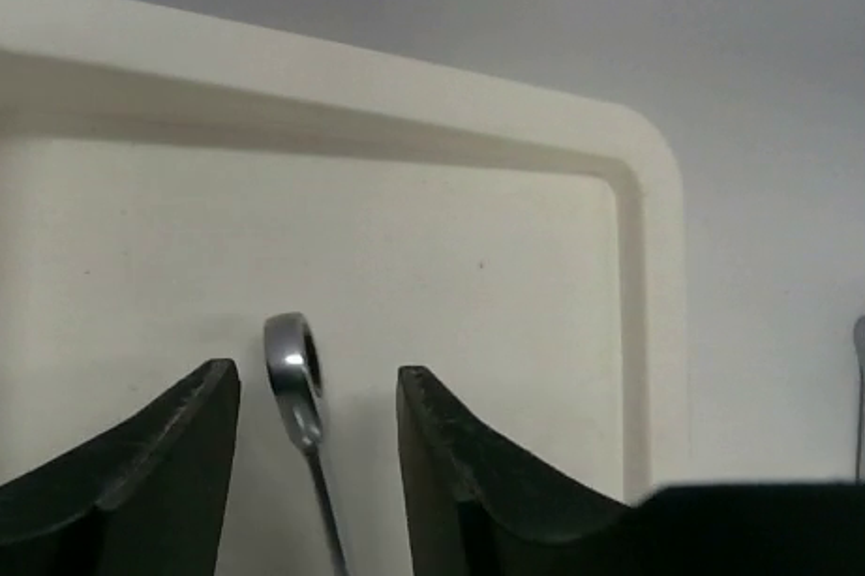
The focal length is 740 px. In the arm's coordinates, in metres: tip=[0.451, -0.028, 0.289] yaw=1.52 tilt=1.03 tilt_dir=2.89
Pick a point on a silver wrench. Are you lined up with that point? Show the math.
Silver wrench: pixel (297, 368)
Spot straight below the gripper: (295, 378)
Gap right in the image ≈ 0.001 m
Gap up in the image ≈ 0.002 m
Image right, in the arm's axes = (cos(yaw), sin(yaw)) = (cos(1.52), sin(1.52)) = (0.051, 0.999)
Image up, in the arm's axes = (-sin(yaw), cos(yaw)) = (-0.999, 0.051)
Move = gap right × image right + gap up × image up = 0.001 × (0.051, 0.999) + 0.002 × (-0.999, 0.051) = (-0.002, 0.001) m
New position = tip + move = (0.451, -0.028) + (-0.002, 0.001) = (0.449, -0.027) m
Distance to move = √((-0.002)² + 0.001²) = 0.002 m
Lined up (within 0.02 m)? 0.002 < 0.02, so yes
